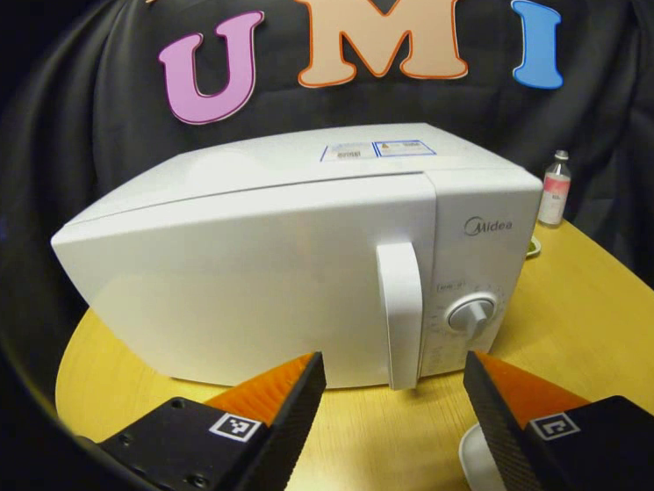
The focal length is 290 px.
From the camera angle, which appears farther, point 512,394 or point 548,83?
point 548,83

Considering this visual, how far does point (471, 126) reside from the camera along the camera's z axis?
480 mm

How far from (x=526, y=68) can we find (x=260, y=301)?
65.8 cm

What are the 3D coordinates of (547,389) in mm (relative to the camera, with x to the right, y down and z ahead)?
(85, 70, 74)

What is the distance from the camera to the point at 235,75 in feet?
1.64

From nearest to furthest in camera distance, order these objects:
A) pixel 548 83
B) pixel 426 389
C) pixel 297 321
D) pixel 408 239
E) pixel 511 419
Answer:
pixel 511 419 < pixel 408 239 < pixel 297 321 < pixel 426 389 < pixel 548 83

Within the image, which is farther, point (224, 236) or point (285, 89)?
point (285, 89)

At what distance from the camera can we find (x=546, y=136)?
431mm

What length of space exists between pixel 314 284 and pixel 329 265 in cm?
1.9

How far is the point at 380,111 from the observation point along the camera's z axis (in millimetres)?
493

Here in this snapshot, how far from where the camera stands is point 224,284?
176 millimetres

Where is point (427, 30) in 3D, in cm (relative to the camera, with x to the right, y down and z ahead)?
(15.7, -47.2, 36.1)

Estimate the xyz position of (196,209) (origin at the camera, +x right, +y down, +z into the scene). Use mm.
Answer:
(-78, -23, 153)

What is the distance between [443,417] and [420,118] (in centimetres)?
56.5

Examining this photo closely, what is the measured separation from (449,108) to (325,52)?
0.29 metres

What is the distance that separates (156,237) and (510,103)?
2.103 ft

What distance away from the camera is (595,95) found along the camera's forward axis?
0.33 meters

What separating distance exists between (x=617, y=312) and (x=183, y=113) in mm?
993

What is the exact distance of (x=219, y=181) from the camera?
182 mm

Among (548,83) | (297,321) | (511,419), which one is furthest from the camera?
(548,83)

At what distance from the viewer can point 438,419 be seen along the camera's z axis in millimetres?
209

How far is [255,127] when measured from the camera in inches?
22.14

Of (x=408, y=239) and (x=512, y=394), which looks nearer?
(x=512, y=394)
